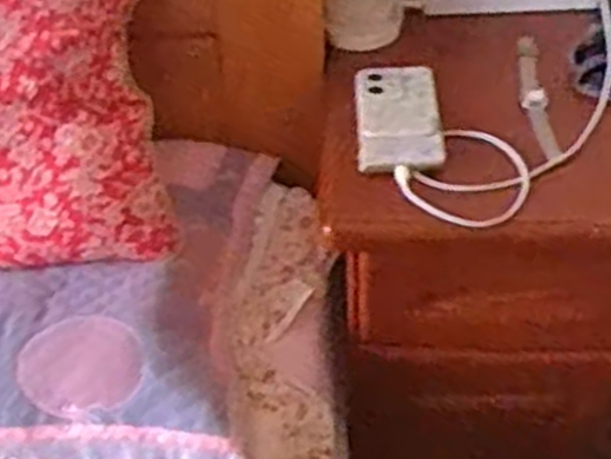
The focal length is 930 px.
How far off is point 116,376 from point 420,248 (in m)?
0.31

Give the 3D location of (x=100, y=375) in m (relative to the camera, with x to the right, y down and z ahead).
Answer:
(-0.180, 0.128, 0.813)

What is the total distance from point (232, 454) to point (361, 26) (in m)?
0.49

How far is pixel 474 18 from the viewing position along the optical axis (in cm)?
111.0

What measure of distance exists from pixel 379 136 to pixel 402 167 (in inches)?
1.88

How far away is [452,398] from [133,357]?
1.410 feet

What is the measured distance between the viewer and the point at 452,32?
43.92 inches

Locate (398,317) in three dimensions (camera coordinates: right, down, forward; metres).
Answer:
(0.091, 0.087, 0.940)

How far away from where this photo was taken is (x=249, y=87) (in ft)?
3.68

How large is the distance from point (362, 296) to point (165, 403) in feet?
0.73

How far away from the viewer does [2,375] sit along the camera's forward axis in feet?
2.73

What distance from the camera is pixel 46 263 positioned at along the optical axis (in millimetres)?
888

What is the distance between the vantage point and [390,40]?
1.05m

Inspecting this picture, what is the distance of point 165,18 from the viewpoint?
984 millimetres

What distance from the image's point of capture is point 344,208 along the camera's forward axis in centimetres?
86.0

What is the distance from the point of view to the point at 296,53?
1.13 meters

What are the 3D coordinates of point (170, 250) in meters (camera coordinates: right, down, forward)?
(-0.130, 0.021, 0.893)

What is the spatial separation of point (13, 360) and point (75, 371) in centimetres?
6.4
